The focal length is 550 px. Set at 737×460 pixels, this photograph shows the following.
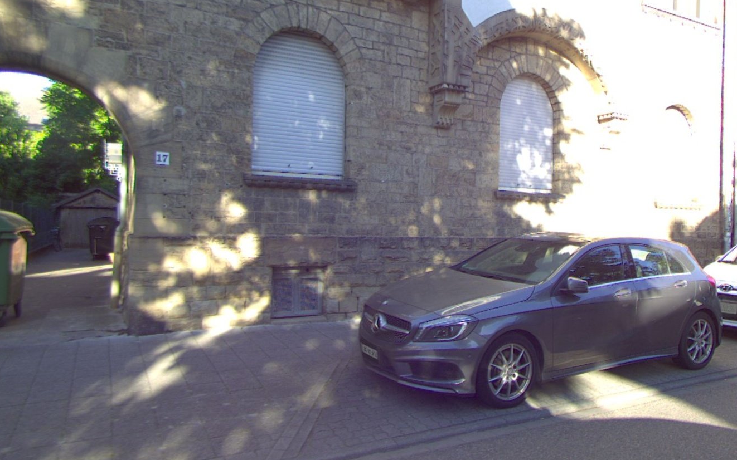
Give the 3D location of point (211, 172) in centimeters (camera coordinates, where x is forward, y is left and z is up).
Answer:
(729, 200, 72)

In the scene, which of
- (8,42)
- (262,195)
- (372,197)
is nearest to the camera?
(8,42)

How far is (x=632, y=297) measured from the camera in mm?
5259

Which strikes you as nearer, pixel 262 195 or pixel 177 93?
pixel 177 93

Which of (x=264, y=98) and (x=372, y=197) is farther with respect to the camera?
(x=372, y=197)

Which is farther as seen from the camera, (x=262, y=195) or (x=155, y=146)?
(x=262, y=195)

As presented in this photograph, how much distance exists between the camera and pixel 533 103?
980cm

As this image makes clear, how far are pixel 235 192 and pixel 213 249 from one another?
2.53ft

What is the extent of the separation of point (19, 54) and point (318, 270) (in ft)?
13.9

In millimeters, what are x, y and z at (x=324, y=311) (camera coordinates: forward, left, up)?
(7910, 615, -1114)

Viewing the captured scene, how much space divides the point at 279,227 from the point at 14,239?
3468mm

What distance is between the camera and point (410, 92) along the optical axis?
8489 mm

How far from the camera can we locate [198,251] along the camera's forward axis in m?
7.11

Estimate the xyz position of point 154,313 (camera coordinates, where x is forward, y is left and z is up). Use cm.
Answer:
(701, 259, -98)

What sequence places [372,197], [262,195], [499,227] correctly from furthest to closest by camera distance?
1. [499,227]
2. [372,197]
3. [262,195]

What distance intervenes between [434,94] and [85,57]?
4.66m

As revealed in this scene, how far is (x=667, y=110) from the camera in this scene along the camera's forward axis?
11415mm

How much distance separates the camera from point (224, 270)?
24.0 feet

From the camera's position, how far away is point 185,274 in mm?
7132

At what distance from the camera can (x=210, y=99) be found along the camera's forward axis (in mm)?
7241

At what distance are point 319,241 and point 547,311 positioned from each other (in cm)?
386

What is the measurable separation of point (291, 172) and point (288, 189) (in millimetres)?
357

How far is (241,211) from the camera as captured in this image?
749 cm
